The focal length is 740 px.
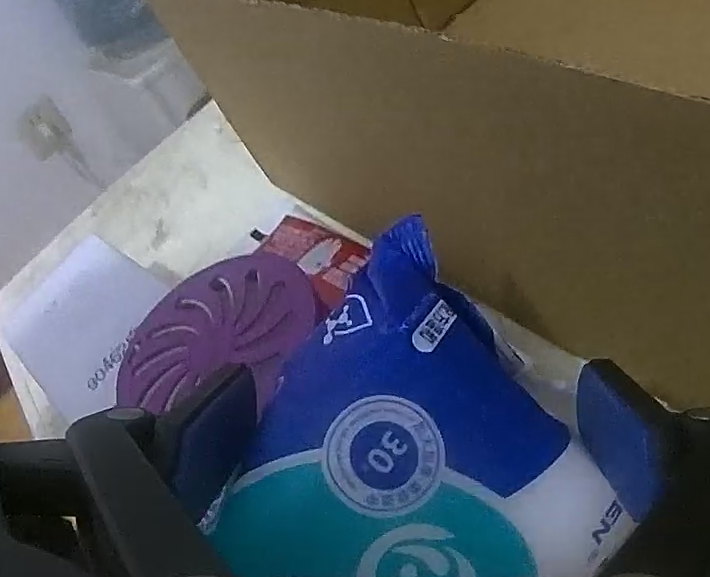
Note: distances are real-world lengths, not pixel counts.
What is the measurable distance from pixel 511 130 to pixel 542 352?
0.291ft

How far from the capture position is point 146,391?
21.4cm

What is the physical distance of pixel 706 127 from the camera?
0.101m

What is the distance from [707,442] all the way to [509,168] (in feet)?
0.286

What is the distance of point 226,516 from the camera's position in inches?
4.84

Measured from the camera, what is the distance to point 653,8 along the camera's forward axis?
0.301m

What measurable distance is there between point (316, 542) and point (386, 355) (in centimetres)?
3.6

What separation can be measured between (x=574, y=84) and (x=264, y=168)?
0.724ft

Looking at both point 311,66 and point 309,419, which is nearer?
point 309,419

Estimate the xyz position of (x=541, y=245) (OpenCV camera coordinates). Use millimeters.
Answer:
(45, -10, 175)

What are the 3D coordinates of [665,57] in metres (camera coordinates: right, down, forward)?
(0.127, -0.094, 0.277)

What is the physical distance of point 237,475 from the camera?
127 millimetres

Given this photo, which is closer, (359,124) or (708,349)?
(708,349)

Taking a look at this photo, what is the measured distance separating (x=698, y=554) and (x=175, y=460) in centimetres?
7.5

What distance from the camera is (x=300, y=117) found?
23.9cm

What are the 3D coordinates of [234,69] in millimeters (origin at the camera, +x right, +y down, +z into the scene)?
(-43, -76, 253)

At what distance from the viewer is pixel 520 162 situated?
15.3 cm

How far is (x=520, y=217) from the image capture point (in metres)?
0.173

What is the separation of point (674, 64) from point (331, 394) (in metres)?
0.222

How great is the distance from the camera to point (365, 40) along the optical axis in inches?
6.48
